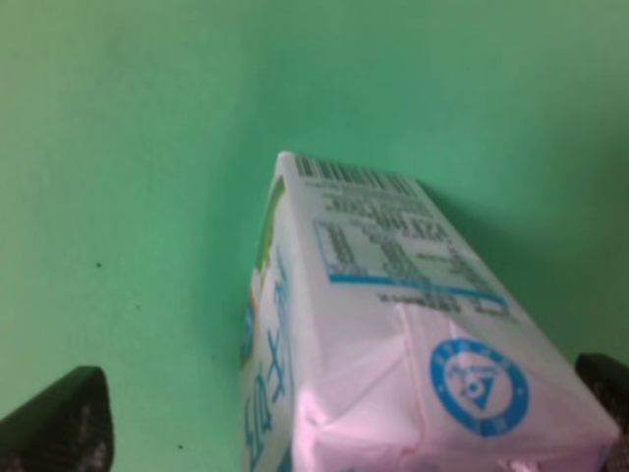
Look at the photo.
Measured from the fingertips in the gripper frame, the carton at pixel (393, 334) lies 8mm to the right, 28mm up and 27mm back.
